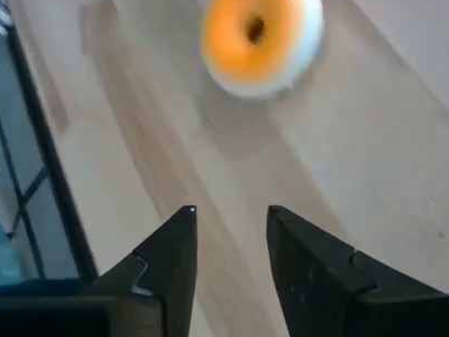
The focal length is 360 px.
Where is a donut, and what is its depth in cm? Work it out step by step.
Location: (264, 17)
Edges: (202, 33), (322, 33)
Span in the image = 322 - 202 = 120 px
Actual span ≈ 4.7 cm
Distance = focal length × actual span / span in the image = 360 × 4.7 / 120 = 14.1 cm
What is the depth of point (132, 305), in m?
0.044
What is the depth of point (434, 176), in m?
0.111
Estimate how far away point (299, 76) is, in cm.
13.9
